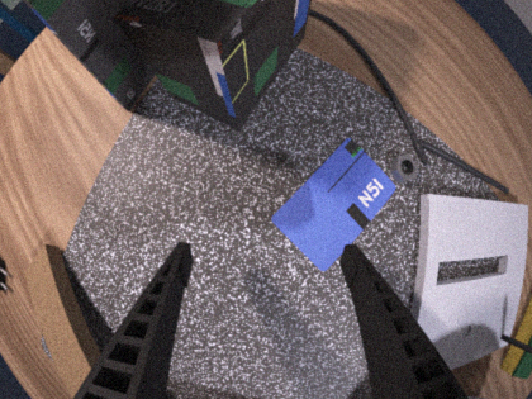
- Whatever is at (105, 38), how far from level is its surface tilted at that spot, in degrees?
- 73°
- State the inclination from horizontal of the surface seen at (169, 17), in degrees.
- 0°
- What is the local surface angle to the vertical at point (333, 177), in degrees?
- 90°
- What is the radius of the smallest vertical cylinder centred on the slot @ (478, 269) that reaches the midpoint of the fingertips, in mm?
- 193 millimeters
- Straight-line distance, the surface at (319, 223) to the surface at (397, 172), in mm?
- 70 millimeters
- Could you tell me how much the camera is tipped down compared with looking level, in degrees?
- 85°
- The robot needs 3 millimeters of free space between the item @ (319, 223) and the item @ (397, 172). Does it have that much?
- yes
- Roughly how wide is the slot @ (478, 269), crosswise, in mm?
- 19 millimeters
